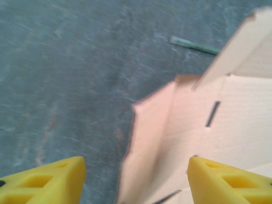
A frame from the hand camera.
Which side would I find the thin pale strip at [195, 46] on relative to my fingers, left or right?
right
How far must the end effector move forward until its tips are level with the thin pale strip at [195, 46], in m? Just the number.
0.279
